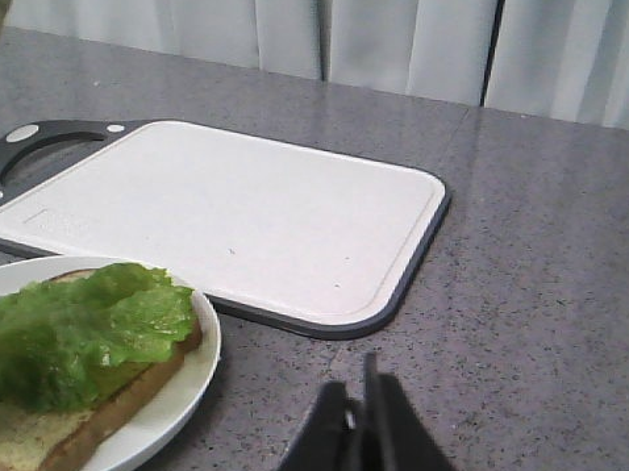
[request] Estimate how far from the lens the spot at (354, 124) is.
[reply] 0.683 m
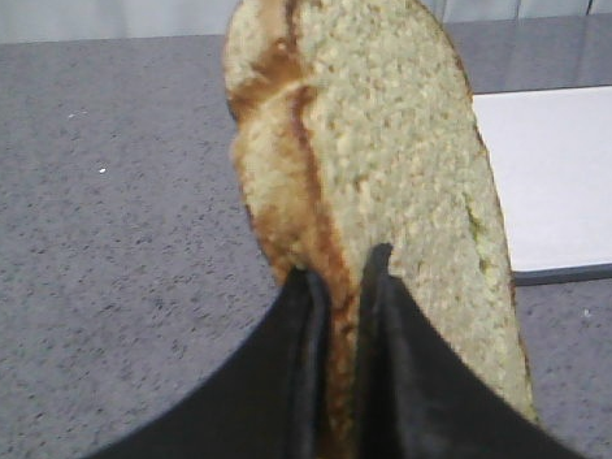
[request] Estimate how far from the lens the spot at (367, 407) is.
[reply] 0.100 m
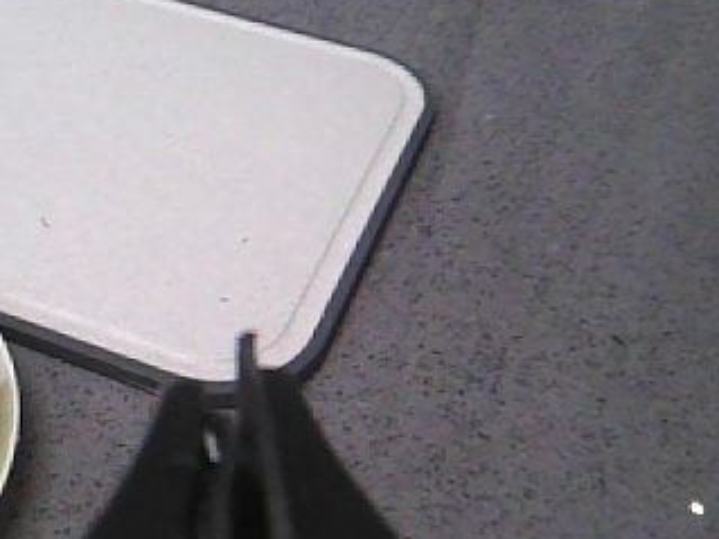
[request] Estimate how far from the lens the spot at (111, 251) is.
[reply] 0.430 m
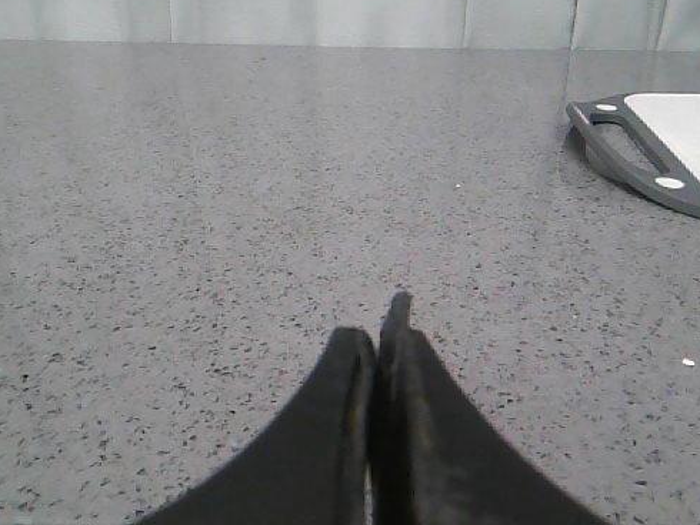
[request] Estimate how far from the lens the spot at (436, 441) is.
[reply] 0.083 m
